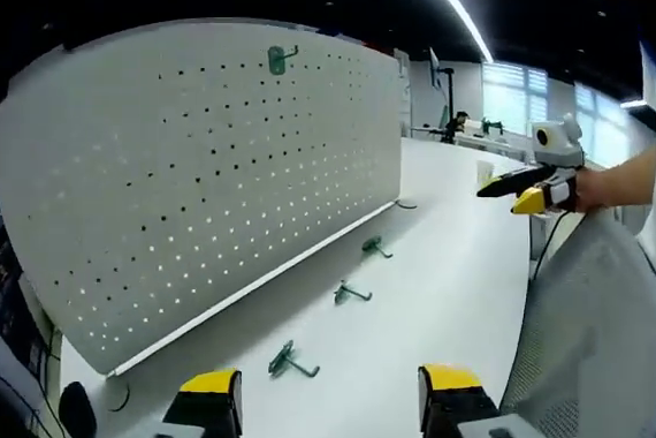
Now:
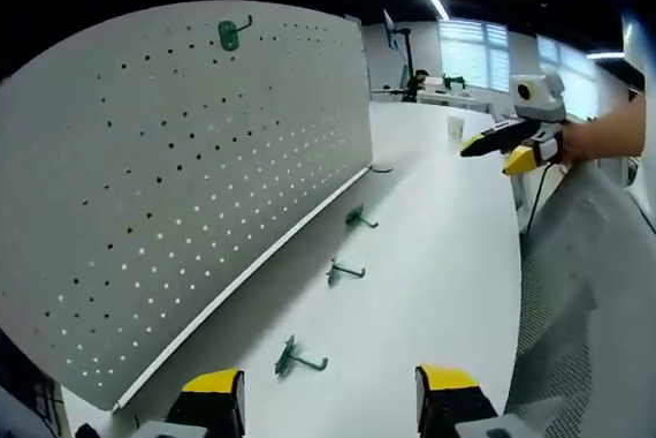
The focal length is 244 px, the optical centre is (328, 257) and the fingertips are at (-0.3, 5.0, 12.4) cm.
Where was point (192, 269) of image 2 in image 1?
[213, 265]
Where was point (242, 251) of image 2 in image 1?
[261, 259]
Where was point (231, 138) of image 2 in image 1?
[268, 155]
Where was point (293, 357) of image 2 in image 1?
[289, 361]
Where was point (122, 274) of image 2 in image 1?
[148, 255]
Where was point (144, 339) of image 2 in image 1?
[155, 318]
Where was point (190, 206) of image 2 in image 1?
[221, 209]
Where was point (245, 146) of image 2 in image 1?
[279, 164]
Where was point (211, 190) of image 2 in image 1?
[242, 198]
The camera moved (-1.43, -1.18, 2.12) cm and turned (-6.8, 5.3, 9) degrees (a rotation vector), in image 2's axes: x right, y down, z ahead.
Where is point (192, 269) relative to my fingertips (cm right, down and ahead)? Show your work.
Same point in image 1: (213, 265)
Lens distortion: too large to triangulate
Depth ≈ 25.4 cm
Right of the camera ≈ -15.8 cm
Down from the camera ≈ 1.4 cm
From the fingertips = (right, down, depth) - fingertips = (-15.8, 1.4, 25.4) - (-0.3, 5.0, 12.4) = (-15.5, -3.6, 13.0) cm
Would the fingertips close on that exact spot? no
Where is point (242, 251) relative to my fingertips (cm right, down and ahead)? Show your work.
Same point in image 1: (261, 259)
Lens distortion: small
Without the rotation = (261, 259) rotated by (6.8, -5.3, -9) degrees = (235, 242)
Disparity in y = 242 - 251 = -9 px, too small to triangulate
Depth ≈ 31.5 cm
Right of the camera ≈ -11.6 cm
Down from the camera ≈ -0.7 cm
From the fingertips = (right, down, depth) - fingertips = (-11.6, -0.7, 31.5) - (-0.3, 5.0, 12.4) = (-11.3, -5.7, 19.1) cm
Would the fingertips close on that exact spot? no
